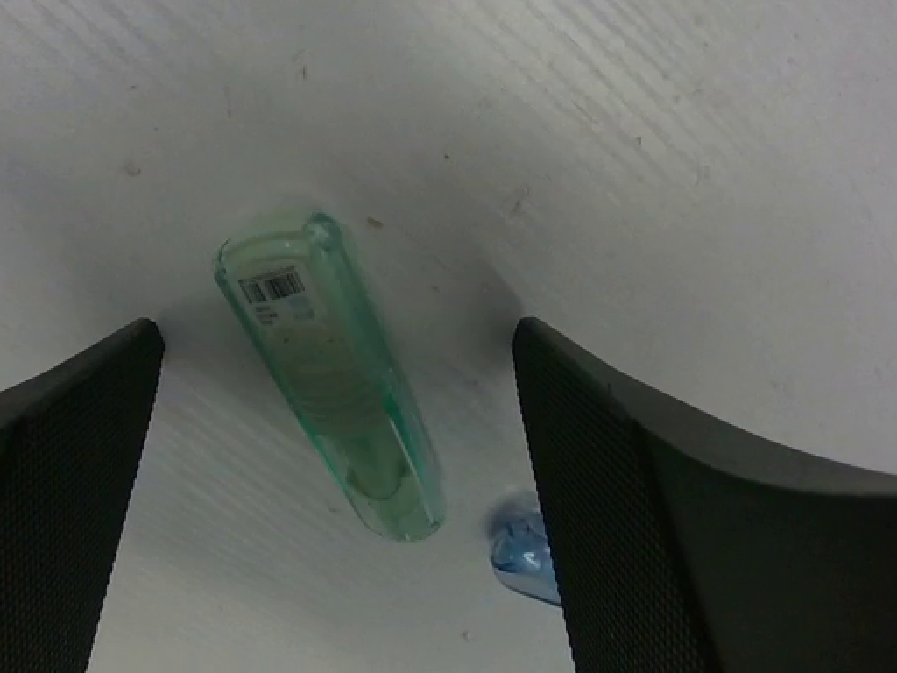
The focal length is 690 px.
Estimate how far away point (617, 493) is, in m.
0.092
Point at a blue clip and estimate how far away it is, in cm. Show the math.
Pixel: (526, 554)
Edge pixels: (509, 509), (529, 596)
Span in the image = sqrt((529 - 509)**2 + (596 - 509)**2) = 89 px
Real span ~ 2.2 cm
Depth = focal length * real span / span in the image = 690 * 2.2 / 89 = 17.1 cm
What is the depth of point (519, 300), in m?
0.148
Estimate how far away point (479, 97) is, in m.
0.133
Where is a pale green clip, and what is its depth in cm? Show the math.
Pixel: (328, 367)
Edge pixels: (287, 404), (394, 357)
Span in the image = sqrt((394 - 287)**2 + (404 - 357)**2) = 117 px
Real span ~ 2.5 cm
Depth = focal length * real span / span in the image = 690 * 2.5 / 117 = 14.7 cm
